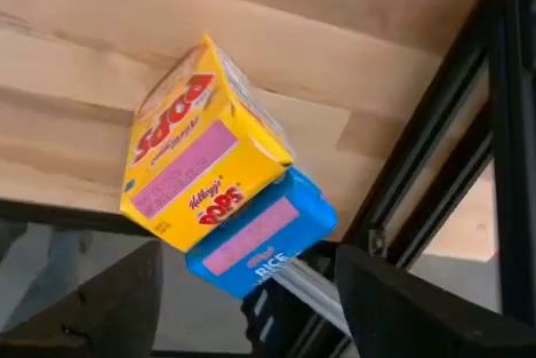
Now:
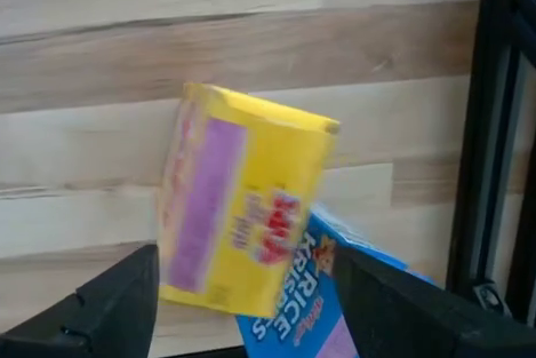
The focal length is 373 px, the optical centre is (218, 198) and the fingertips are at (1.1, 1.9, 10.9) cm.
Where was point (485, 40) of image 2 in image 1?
[466, 35]
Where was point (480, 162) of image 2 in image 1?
[417, 135]
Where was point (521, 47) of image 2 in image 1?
[489, 50]
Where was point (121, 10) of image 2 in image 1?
out of view
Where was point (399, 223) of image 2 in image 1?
[337, 163]
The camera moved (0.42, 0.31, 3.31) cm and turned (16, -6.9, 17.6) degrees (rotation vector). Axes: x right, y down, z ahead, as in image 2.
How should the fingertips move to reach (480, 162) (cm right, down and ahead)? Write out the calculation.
In image 1: (417, 135)
Lens distortion: small, but the parallax is too slight for a reliable depth
Estimated depth ≈ 25.2 cm
Right of the camera ≈ 17.9 cm
Down from the camera ≈ -2.5 cm
Offset = (right, down, depth) - fingertips = (17.9, -2.5, 25.2) - (1.1, 1.9, 10.9) = (16.8, -4.4, 14.3) cm
If I closed now, would that point be between the fingertips? no
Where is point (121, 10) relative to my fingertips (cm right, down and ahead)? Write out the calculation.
In image 1: out of view, so can't triangulate
Estimated depth ≈ 20.5 cm
Right of the camera = (x - centre x) * depth / focal length = (121 - 218) * 20.5 / 373 = -5.3 cm
Down from the camera = (y - centre y) * depth / focal length = (10 - 198) * 20.5 / 373 = -10.3 cm
Offset = (right, down, depth) - fingertips = (-5.3, -10.3, 20.5) - (1.1, 1.9, 10.9) = (-6.4, -12.2, 9.6) cm
If I closed now, would that point be between the fingertips? no
